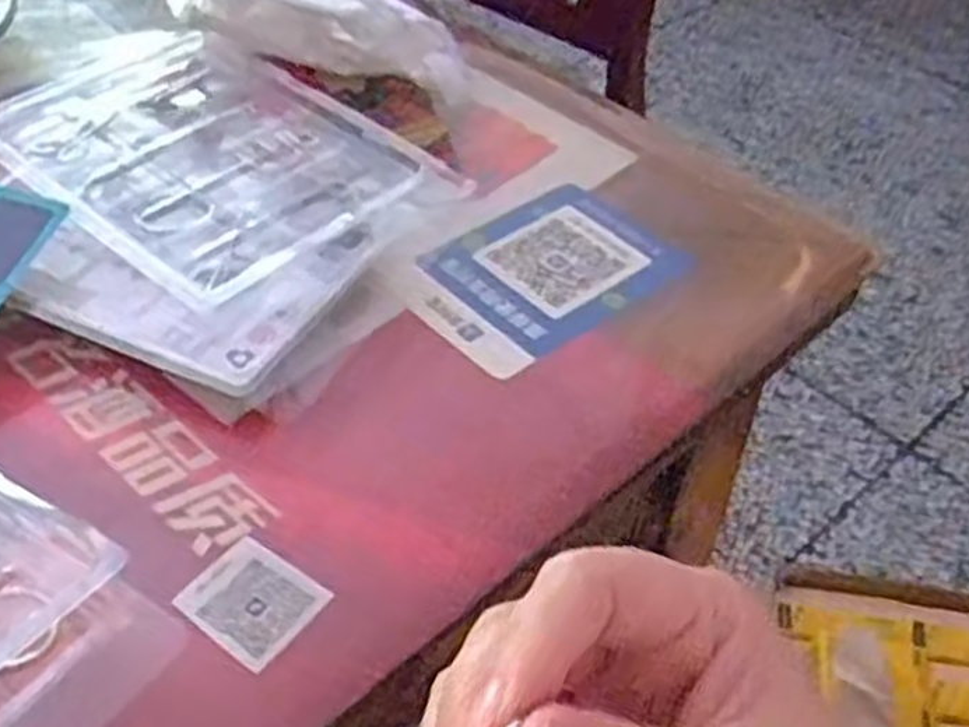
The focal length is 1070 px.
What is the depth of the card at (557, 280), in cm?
47.3
